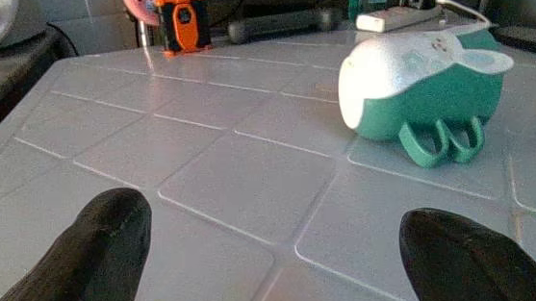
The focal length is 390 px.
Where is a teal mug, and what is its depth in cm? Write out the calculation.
Position in the image: (407, 85)
Endpoints: (420, 33), (434, 165)
Span in pixels = √((434 − 420)² + (165 − 33)²) = 133 px
Actual span ≈ 9.4 cm
Depth = focal length × actual span ÷ span in pixels = 390 × 9.4 ÷ 133 = 27.6 cm
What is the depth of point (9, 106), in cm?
54.8
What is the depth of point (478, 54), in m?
0.265
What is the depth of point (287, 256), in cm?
20.9
